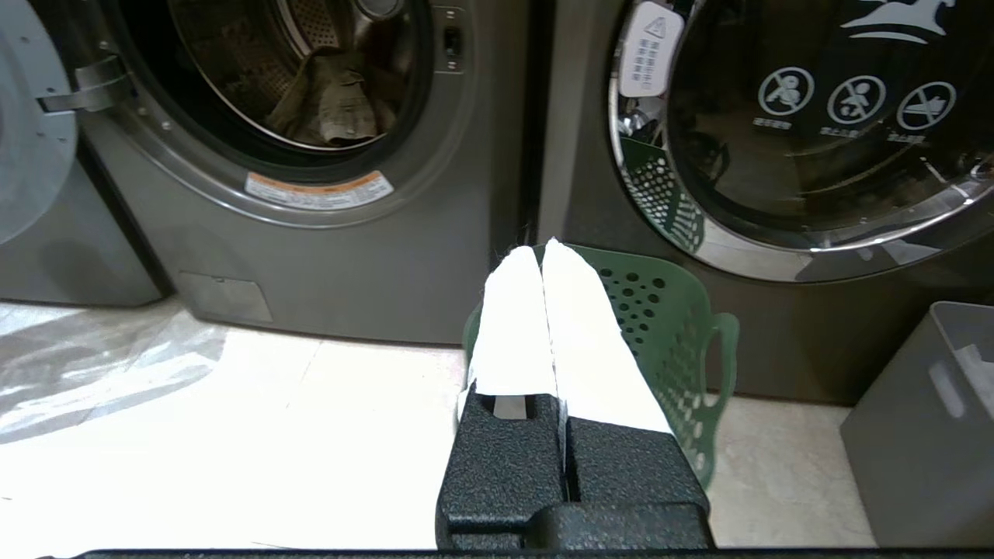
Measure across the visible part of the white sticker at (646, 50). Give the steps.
Physical size: about 5.4 cm
Endpoints: (624, 44), (671, 58)
Size in the image = sqrt((671 - 624)^2 + (58 - 44)^2) = 49 px
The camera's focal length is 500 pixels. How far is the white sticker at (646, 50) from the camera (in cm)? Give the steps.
Distance = focal length * physical size / size in the image = 500 * 5.4 / 49 = 55.1 cm
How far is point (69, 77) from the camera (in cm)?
63.7
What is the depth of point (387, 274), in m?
0.861
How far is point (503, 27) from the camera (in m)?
0.589
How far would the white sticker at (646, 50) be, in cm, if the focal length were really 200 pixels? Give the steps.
Distance = focal length * physical size / size in the image = 200 * 5.4 / 49 = 22.0 cm
